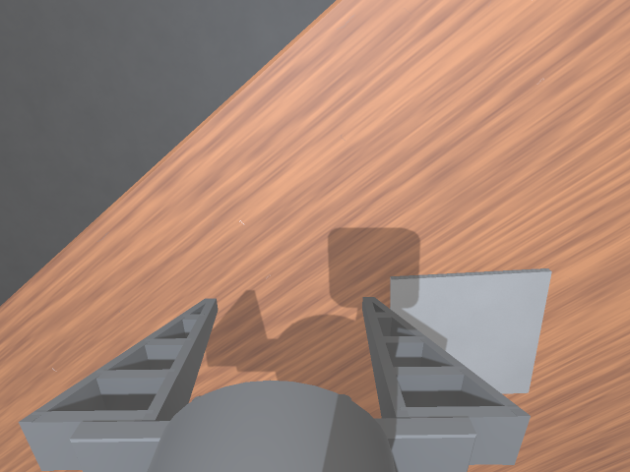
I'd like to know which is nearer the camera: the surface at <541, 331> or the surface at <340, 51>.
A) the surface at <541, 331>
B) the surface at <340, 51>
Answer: B)
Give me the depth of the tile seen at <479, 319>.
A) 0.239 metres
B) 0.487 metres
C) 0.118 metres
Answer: A)
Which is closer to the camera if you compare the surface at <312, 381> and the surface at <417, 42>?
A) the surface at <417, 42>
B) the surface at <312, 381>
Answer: A)
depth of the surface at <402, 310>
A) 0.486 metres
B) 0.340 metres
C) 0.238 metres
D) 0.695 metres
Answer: C)
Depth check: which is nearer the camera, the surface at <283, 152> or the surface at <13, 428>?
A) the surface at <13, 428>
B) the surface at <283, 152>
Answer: B)
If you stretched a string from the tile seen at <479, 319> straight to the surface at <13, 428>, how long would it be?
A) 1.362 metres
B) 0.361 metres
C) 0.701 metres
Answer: B)
